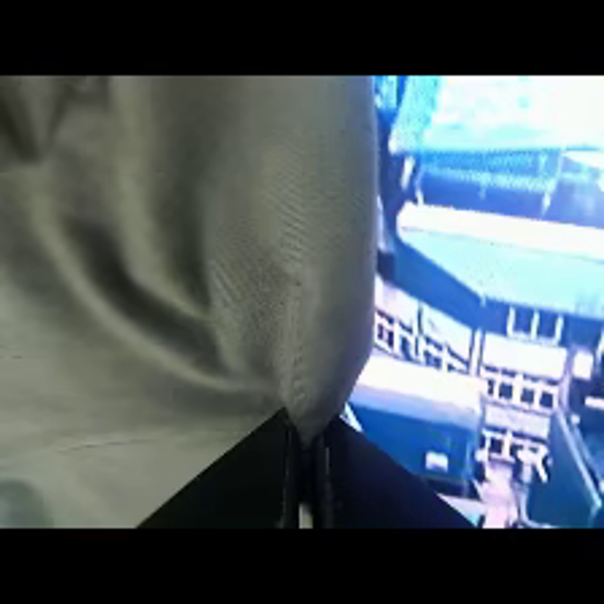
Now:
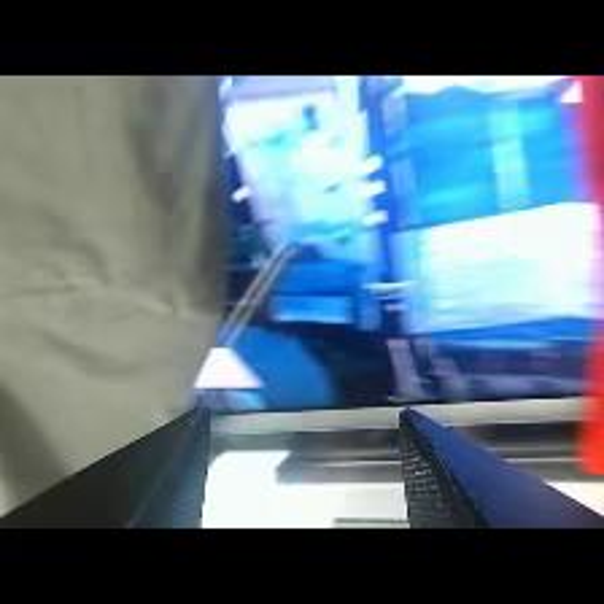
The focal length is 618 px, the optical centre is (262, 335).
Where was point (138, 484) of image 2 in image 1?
on the gripper
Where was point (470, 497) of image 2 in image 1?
on the gripper
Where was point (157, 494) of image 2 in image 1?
on the gripper
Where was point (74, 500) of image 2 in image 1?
on the gripper
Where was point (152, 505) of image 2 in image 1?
on the gripper
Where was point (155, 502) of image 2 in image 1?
on the gripper
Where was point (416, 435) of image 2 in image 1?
on the gripper
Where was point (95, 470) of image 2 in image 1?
on the gripper
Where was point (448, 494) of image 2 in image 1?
on the gripper
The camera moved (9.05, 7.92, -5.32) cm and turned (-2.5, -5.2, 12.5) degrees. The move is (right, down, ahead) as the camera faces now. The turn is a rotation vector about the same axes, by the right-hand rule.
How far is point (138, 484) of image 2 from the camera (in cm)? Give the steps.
Match in image 1: it moves with the camera, so can't triangulate
Depth ~ 11.7 cm
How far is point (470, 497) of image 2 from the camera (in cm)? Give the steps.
Match in image 1: it moves with the camera, so can't triangulate
Depth ~ 12.1 cm
